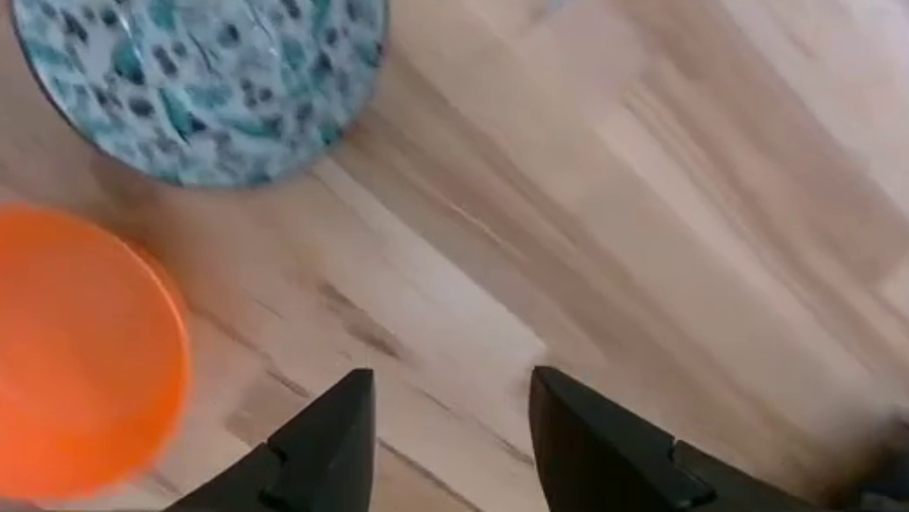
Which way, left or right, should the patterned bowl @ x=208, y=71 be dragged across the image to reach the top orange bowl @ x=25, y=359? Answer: left
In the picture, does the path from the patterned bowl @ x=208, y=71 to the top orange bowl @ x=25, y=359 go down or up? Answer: down
